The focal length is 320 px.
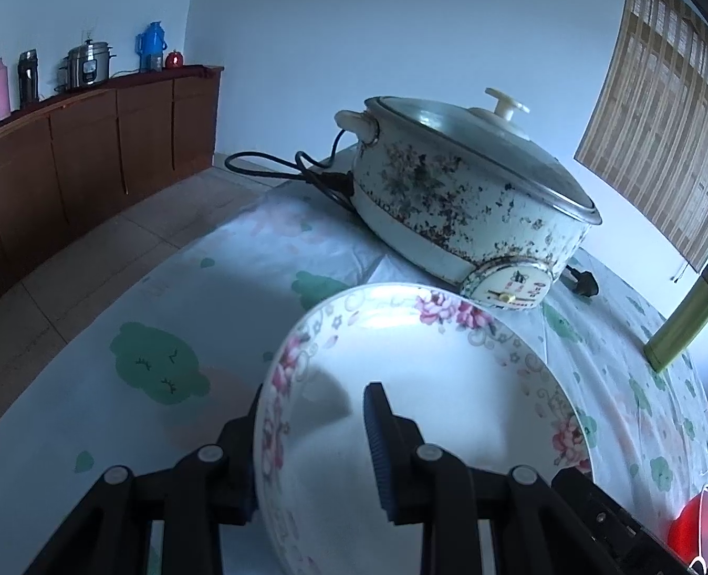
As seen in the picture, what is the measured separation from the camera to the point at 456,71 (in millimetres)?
1283

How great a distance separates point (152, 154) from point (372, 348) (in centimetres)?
200.4

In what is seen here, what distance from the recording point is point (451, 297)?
0.174 metres

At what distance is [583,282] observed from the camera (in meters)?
0.378

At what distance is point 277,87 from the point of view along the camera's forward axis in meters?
1.649

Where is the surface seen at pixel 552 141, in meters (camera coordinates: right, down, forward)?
(1.020, -0.753, 1.286)

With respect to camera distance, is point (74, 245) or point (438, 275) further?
point (74, 245)

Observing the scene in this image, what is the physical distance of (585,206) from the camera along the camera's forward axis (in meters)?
0.230

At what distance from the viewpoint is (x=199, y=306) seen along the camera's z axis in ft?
0.643

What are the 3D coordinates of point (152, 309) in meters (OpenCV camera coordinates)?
(-0.133, 0.013, 0.182)

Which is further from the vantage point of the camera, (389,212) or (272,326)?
(389,212)

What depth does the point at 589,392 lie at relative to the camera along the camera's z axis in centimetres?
24.0

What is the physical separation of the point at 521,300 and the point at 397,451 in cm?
24.3

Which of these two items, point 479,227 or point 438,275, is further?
point 438,275

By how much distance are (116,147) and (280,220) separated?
1.681 m

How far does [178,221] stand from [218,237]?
5.195 ft

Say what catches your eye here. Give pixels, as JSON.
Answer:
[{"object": "glass lid", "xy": [471, 136]}, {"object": "wooden sideboard", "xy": [43, 163]}]

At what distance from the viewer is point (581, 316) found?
1.104 ft
